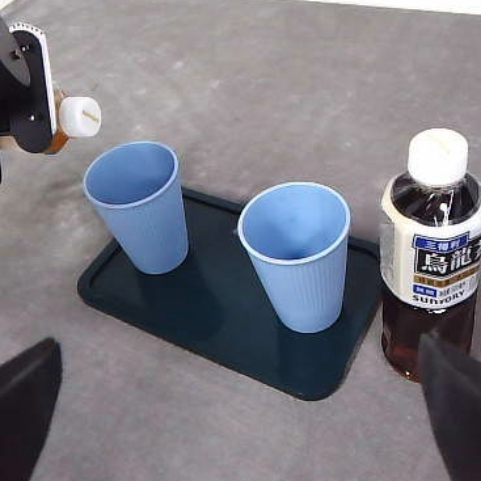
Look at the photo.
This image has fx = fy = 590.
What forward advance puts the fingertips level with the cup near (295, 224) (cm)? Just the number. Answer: 34.3
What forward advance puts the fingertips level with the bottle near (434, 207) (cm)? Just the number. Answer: 20.8
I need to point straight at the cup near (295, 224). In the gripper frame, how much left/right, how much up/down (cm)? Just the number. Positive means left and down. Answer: (-4.6, 11.2)
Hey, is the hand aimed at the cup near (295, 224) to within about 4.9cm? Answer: no
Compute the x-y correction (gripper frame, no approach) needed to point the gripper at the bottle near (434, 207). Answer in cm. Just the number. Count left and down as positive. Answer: (-10.9, 4.6)
